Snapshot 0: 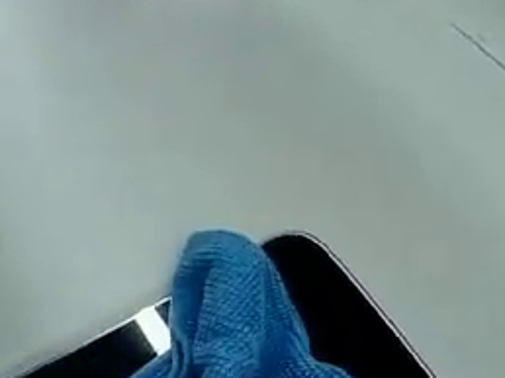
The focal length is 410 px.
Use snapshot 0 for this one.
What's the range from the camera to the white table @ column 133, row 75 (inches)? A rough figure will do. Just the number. 9
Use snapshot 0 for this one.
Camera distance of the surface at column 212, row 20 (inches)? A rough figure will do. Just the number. 11
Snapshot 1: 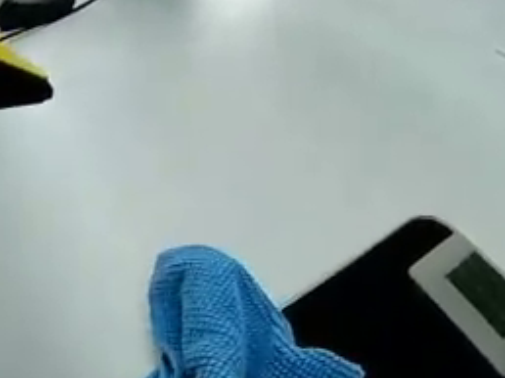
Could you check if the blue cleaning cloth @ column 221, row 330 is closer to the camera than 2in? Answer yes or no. no
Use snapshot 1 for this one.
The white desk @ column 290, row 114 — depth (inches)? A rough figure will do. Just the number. 10
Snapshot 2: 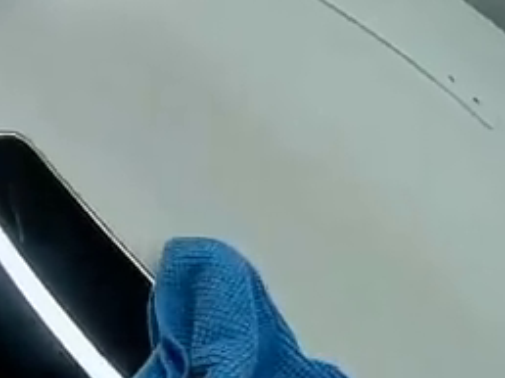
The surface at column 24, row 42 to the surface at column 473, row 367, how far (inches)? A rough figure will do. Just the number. 12
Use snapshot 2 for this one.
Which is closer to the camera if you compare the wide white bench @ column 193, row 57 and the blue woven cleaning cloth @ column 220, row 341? blue woven cleaning cloth
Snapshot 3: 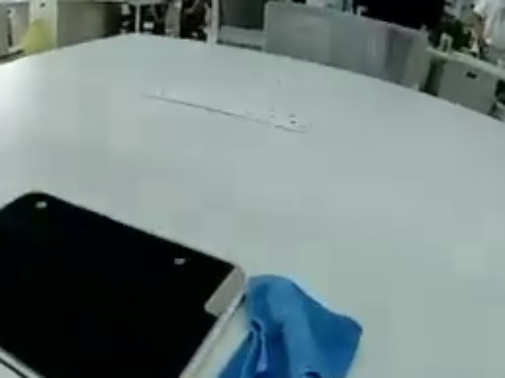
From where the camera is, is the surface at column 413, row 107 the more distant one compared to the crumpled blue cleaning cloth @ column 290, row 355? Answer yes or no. yes
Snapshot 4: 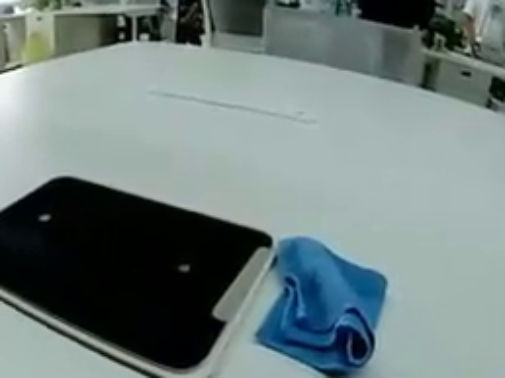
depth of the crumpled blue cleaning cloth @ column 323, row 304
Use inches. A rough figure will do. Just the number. 9
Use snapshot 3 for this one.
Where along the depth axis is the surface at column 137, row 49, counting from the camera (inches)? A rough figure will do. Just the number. 42
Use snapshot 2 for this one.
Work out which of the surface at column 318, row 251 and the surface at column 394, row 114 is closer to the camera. surface at column 318, row 251
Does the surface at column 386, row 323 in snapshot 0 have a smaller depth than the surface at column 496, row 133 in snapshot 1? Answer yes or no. yes
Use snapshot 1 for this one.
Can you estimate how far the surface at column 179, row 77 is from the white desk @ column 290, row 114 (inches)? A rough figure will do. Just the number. 4
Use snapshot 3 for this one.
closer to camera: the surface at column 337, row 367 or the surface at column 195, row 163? surface at column 337, row 367
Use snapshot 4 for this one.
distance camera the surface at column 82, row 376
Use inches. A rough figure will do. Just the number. 8
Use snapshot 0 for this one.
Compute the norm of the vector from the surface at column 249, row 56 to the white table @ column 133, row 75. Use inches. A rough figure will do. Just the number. 3
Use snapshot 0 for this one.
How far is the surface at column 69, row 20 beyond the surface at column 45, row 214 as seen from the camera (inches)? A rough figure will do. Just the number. 4
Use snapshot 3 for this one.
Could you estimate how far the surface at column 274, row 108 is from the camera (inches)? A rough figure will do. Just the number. 28
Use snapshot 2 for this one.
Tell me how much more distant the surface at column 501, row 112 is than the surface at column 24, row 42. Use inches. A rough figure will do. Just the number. 7
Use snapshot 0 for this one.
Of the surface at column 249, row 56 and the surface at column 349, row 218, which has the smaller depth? surface at column 349, row 218
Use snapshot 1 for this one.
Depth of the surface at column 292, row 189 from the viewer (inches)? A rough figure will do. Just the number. 8
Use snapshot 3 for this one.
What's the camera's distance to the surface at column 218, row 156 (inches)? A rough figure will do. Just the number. 20
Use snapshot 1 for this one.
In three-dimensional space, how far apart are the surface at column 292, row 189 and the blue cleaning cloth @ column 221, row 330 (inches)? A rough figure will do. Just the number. 4
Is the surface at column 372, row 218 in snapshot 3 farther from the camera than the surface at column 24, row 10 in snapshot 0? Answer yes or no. yes
